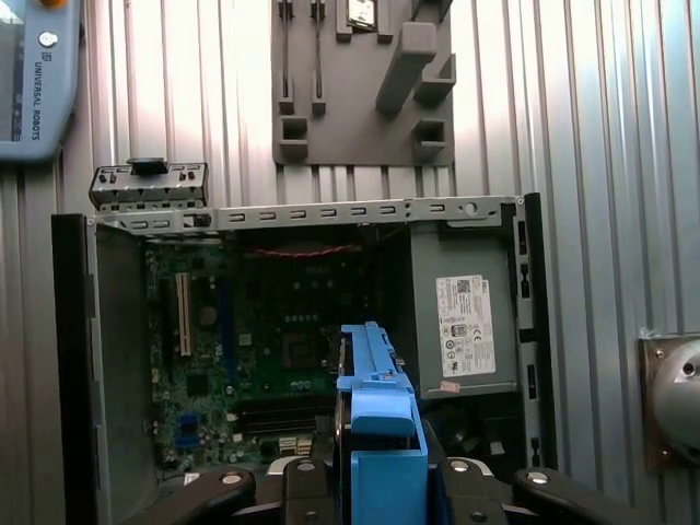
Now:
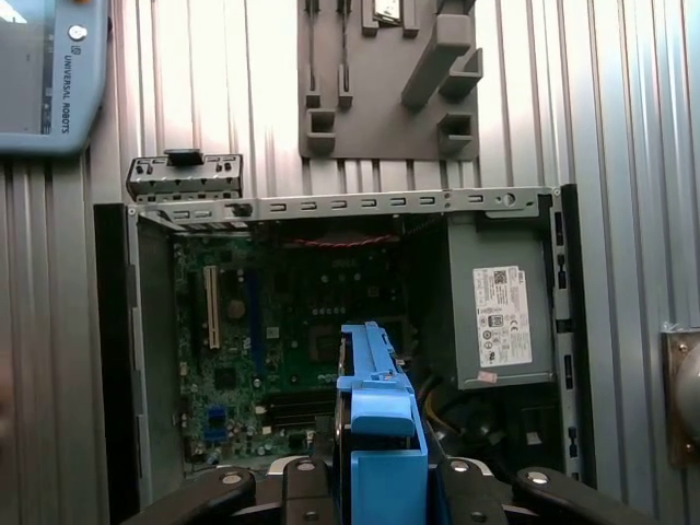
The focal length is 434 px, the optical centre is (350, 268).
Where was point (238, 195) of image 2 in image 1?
[203, 203]
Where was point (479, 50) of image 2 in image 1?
[453, 56]
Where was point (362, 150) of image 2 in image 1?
[336, 156]
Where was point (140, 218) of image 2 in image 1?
[103, 227]
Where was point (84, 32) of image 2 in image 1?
[55, 38]
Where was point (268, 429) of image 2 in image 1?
[239, 436]
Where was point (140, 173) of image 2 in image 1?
[103, 182]
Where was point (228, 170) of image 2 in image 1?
[191, 178]
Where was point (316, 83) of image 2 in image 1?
[289, 90]
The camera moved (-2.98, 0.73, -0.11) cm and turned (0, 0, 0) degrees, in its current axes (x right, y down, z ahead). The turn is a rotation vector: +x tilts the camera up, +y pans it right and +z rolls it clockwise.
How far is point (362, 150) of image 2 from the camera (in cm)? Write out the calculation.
In image 1: (336, 156)
Lens distortion: small
Corrected for the turn = (336, 156) rotated by (0, 0, 0) degrees = (336, 156)
Parallax in x = 336 - 362 = -26 px
Pixels from centre = 336 - 350 = -14 px
Depth = (focal length × move right - pixels from centre × move ahead) / parallax = (434 × (-2.98) - (-14) × (-0.11)) / (-26) = (-1293.32 - 1.54) / (-26) = -1294.86 / (-26) = 49.8 cm
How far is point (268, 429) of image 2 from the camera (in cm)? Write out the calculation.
In image 1: (239, 436)
Lens distortion: small
Corrected for the turn = (239, 436) rotated by (0, 0, 0) degrees = (239, 436)
Parallax in x = 239 - 268 = -29 px
Pixels from centre = 239 - 350 = -111 px
Depth = (focal length × move right - pixels from centre × move ahead) / parallax = (434 × (-2.98) - (-111) × (-0.11)) / (-29) = (-1293.32 - 12.21) / (-29) = -1305.53 / (-29) = 45.0 cm
